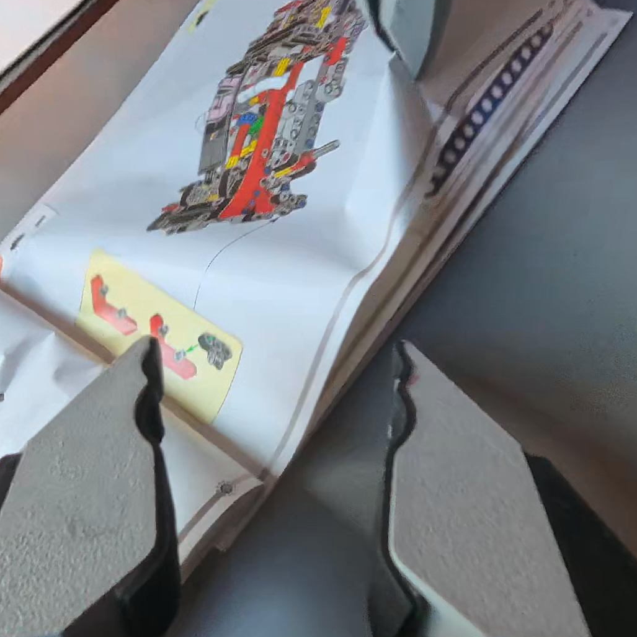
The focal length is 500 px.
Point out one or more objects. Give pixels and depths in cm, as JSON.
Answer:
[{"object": "open instruction booklet", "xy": [326, 243], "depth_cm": 20.5}]

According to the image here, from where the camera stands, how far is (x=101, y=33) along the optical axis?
32.6cm

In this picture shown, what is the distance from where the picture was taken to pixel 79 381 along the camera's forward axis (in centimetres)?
16.7

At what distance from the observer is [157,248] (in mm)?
214

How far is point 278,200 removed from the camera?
22.9cm

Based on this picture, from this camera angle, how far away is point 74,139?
0.280 m

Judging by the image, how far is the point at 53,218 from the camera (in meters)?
0.244

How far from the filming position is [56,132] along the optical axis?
28.7cm

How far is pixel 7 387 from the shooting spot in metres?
0.170
